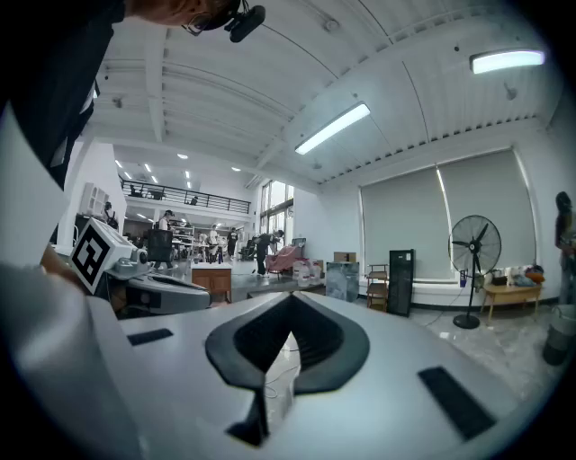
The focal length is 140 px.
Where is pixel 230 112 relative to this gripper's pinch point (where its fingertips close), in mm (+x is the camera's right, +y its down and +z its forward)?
(-863, -1719, 1397)

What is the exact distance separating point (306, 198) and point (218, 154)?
2.909 metres

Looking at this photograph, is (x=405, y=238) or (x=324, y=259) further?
(x=324, y=259)

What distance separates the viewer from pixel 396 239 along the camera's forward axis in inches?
92.64

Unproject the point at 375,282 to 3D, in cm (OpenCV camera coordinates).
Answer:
(161.1, 103.9, 225.3)

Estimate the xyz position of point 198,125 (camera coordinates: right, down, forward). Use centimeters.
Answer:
(-149.3, -166.1, 161.2)

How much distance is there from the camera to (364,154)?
237.9 cm

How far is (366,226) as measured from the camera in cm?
291.2

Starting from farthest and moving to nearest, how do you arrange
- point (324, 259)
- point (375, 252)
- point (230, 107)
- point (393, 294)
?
point (324, 259), point (375, 252), point (393, 294), point (230, 107)

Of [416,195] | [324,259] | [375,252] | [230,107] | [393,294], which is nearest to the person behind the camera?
[230,107]

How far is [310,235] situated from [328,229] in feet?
2.185

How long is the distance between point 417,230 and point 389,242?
0.610 metres

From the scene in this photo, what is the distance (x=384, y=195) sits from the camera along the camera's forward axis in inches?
102.77

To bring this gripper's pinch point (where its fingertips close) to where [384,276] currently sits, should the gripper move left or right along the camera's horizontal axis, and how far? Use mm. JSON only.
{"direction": "right", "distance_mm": 1417}

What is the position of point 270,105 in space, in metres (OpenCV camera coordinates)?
(-0.283, -1.661, 1.450)

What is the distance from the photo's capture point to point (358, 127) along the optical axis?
1716mm

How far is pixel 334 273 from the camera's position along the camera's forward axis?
2598 mm

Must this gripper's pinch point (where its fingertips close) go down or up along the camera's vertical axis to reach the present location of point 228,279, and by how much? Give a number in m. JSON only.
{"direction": "down", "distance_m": 0.756}

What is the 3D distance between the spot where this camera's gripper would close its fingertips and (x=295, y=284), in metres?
3.153

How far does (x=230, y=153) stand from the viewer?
2.372m

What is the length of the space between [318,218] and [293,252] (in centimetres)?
120.7

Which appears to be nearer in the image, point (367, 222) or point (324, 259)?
point (367, 222)

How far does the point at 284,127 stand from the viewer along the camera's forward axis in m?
1.845

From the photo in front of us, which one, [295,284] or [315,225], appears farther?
[315,225]

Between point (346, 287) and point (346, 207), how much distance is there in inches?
74.43

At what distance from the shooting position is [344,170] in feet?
10.000

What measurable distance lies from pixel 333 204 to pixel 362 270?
183.6cm
